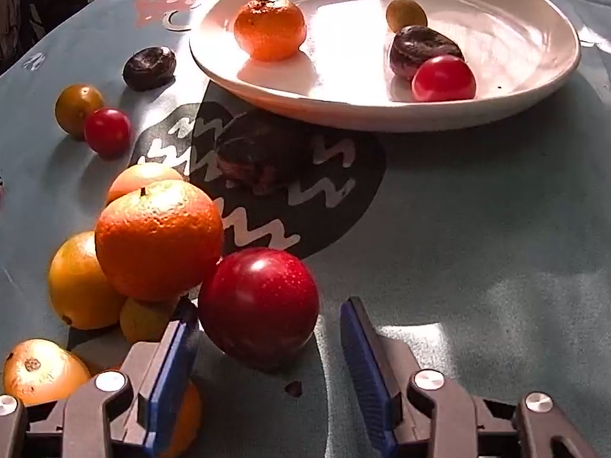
> A vertical line sweeps across the photo from right to left. Which does it reach last, the dark brown wrinkled fruit near [413, 45] or the red fruit near [257, 306]?
the red fruit
> In image coordinates where y increases downward, which object has the smaller y value: the red fruit near [257, 306] or the dark brown wrinkled fruit near [413, 45]?
the dark brown wrinkled fruit
> If I'm looking into the lens and want the large orange near [157, 239] moved next to the red fruit near [257, 306], do I move it to my left or right?
left
> Under the rule 'ignore the red fruit near [257, 306] unless it is the nearer of it and the dark brown wrinkled fruit near [413, 45] to the lens', is the red fruit near [257, 306] ignored?
no
> To get the dark brown wrinkled fruit near [413, 45] more centred, should the arm rotate the camera a bit right?
yes
> Suppose the large orange near [157, 239] and the dark brown wrinkled fruit near [413, 45] were shifted, keeping their distances from the camera, so it looked straight through both. Which would be at the back, the large orange near [157, 239] or the dark brown wrinkled fruit near [413, 45]?
the dark brown wrinkled fruit
